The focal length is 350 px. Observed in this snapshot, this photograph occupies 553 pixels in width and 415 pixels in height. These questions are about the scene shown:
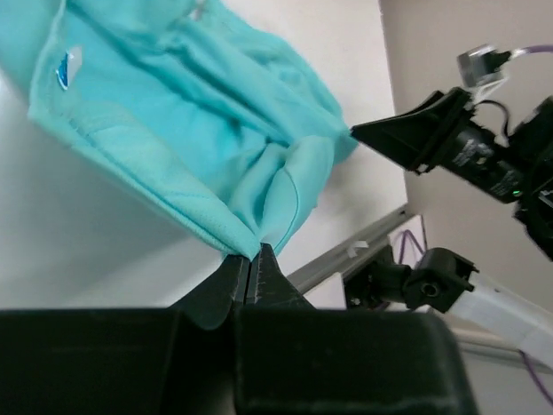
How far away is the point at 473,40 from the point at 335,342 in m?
0.79

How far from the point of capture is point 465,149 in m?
0.39

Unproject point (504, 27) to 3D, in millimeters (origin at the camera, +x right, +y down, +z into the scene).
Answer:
(401, -317, 621)

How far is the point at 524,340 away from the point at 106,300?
0.49 meters

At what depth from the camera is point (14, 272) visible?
0.21 m

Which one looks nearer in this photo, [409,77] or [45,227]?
[45,227]

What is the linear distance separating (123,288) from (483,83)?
41.6 centimetres

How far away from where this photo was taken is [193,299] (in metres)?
0.08

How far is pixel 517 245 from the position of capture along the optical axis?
695mm

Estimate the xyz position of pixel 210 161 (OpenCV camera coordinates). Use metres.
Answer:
(-0.061, -0.043, 0.325)

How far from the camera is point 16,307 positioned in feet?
0.69

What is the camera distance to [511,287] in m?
0.72

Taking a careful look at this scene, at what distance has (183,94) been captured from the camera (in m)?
0.31

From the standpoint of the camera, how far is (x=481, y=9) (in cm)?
63.4

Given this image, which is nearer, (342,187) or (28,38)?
(28,38)

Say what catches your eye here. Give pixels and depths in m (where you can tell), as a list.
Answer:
- small white neck label [68, 67]: 0.233 m
- teal cloth [256, 194]

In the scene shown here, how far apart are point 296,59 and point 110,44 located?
0.773 feet

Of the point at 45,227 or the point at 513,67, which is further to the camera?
the point at 513,67
